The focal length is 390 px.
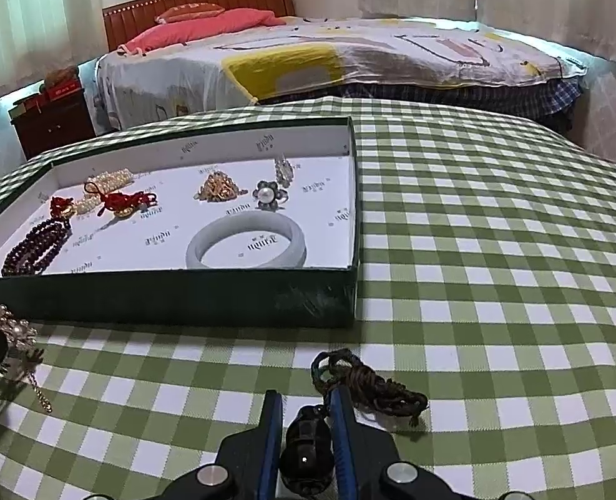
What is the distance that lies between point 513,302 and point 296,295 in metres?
0.114

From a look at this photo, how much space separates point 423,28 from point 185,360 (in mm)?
1571

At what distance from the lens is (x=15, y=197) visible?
0.304 metres

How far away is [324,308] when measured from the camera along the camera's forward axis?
6.50 inches

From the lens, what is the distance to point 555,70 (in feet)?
3.468

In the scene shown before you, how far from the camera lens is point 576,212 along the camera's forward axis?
25.2 cm

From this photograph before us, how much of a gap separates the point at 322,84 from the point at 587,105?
129.0cm

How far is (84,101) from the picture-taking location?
1.802 m

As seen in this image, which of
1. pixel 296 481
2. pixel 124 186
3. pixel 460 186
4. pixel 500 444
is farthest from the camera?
pixel 124 186

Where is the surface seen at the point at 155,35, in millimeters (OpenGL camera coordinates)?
(-841, 1255, -1811)

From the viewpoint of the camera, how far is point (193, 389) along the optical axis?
0.492 ft

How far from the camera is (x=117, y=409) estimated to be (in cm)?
14.2

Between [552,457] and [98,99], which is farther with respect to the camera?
[98,99]

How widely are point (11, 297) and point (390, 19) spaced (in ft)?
7.214

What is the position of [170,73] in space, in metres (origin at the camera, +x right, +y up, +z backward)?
(-0.298, 0.404, -0.751)

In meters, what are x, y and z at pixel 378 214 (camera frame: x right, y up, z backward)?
(0.047, 0.024, -0.252)

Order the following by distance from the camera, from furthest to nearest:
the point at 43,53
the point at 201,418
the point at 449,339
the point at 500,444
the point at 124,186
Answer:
the point at 43,53, the point at 124,186, the point at 449,339, the point at 201,418, the point at 500,444

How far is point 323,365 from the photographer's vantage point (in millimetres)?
153

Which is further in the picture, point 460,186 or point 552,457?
point 460,186

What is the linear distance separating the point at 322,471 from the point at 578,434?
10.9 centimetres

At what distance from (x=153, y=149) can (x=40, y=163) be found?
0.308 meters

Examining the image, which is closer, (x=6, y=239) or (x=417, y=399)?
(x=417, y=399)

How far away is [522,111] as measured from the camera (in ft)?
3.386
